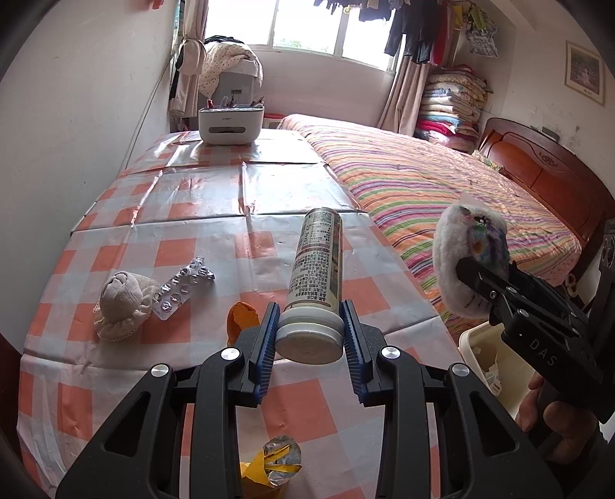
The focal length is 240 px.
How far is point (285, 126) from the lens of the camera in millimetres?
1267

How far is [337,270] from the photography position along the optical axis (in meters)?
0.13

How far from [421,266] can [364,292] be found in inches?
5.82

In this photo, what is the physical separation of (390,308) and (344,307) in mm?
185

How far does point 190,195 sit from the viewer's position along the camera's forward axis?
40.4 cm

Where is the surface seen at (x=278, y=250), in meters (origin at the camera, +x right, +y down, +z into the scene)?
(-0.041, -0.003, 0.322)

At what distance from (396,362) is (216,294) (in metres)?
0.22

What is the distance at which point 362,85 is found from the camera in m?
2.22

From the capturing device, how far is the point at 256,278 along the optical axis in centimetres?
27.7

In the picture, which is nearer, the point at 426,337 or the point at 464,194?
the point at 426,337

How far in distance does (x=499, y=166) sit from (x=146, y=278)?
8.007ft

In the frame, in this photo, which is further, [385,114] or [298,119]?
[385,114]

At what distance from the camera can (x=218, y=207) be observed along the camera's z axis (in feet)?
1.26

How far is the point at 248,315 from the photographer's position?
20.1cm

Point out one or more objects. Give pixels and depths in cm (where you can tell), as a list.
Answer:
- white organiser box (231, 125): 60.0 cm
- cylindrical printed-label bottle (317, 261): 12.5 cm
- crumpled yellow-and-silver wrapper (275, 459)
- crinkled foil blister pack (183, 284): 23.0 cm
- balled beige sock (123, 299): 17.3 cm
- bed (423, 192): 57.1 cm

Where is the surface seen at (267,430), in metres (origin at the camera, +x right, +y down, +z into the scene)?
(-0.033, 0.144, 0.150)

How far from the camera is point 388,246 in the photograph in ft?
1.22

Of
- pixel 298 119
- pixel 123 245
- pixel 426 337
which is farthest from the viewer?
pixel 298 119
